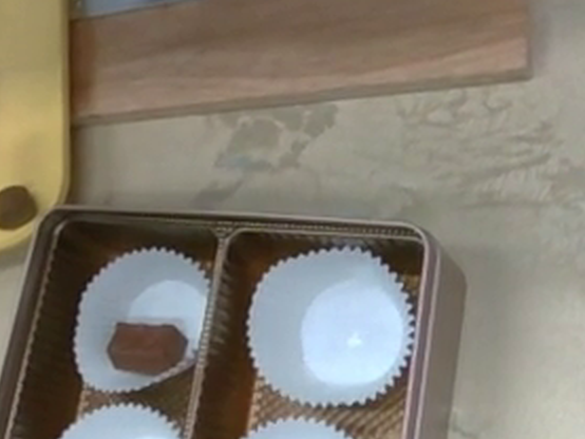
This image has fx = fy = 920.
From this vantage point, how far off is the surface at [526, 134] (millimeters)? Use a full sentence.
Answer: The camera sees the surface at [526, 134] at a depth of 428 millimeters.
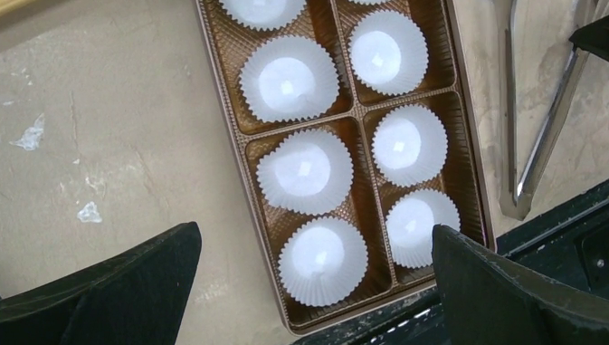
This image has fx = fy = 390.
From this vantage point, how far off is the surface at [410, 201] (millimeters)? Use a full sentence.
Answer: The camera sees the surface at [410, 201] at a depth of 349 millimeters.
